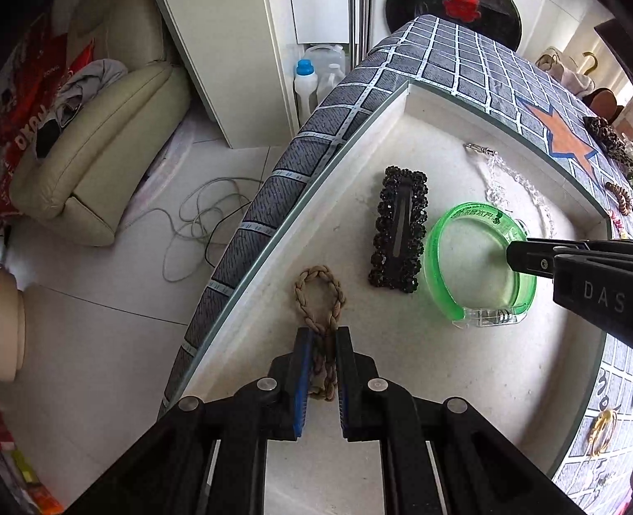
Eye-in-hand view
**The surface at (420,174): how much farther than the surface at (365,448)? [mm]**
about 45 millimeters

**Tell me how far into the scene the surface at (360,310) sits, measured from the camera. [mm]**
about 130 millimeters

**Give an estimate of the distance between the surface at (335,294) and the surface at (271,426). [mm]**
about 80 millimeters

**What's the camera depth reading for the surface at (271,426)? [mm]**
about 64 millimeters

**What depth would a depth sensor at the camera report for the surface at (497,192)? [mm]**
about 147 millimeters

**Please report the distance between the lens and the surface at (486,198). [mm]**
about 146 millimeters

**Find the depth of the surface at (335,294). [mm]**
about 133 millimeters

